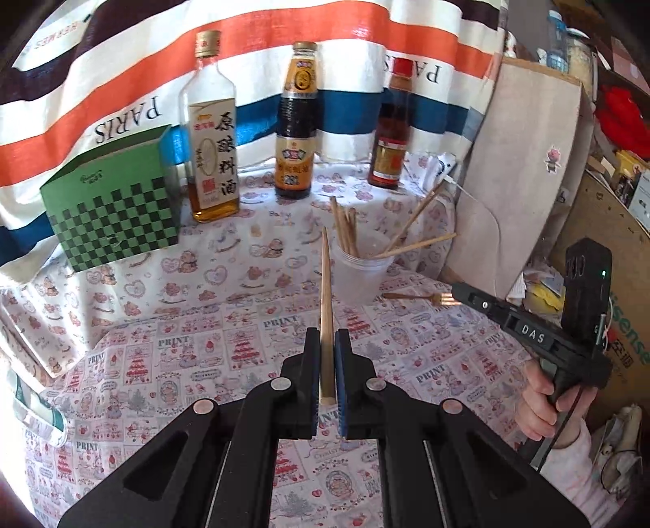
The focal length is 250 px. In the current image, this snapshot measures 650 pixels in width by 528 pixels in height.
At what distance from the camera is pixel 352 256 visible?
13.74 inches

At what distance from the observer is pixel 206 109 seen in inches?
8.49

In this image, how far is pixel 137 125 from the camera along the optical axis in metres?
0.234

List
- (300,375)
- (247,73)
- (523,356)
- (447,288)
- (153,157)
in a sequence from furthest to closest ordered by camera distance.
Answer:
1. (447,288)
2. (523,356)
3. (247,73)
4. (153,157)
5. (300,375)

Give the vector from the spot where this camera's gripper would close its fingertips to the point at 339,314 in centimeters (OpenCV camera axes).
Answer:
(2.6, 3.6, 27.0)

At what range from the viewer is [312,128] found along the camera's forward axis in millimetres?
311

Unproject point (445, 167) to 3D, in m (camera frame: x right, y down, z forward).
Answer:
(0.257, -0.219, 0.447)

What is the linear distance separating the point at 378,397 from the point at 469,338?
0.396m

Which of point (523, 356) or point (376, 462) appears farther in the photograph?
point (523, 356)

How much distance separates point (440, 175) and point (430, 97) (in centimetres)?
17.6

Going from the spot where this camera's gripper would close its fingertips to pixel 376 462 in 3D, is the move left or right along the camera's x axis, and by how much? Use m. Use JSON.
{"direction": "right", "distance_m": 0.061}

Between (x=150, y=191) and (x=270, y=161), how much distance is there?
23.1cm

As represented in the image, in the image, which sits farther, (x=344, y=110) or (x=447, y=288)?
(x=447, y=288)

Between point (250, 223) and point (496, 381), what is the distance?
0.454 meters

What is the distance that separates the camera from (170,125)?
251 millimetres

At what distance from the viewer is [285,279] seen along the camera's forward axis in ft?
1.394

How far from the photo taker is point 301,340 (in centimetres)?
35.8

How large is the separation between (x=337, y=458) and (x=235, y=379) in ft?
0.543

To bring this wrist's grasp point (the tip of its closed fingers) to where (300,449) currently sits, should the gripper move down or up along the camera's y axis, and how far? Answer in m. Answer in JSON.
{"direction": "down", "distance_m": 0.169}

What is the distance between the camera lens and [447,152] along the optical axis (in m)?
0.445

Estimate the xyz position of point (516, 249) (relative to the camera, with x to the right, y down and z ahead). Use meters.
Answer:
(0.364, -0.041, 0.366)

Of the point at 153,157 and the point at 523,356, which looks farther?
the point at 523,356

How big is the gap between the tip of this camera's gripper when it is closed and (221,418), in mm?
77

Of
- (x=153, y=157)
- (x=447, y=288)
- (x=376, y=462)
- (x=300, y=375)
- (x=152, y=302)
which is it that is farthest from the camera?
(x=447, y=288)

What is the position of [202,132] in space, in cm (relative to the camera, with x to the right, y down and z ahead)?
(-14.0, -16.0, 23.1)

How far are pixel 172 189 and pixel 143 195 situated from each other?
0.055 m

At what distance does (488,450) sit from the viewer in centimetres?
4.1
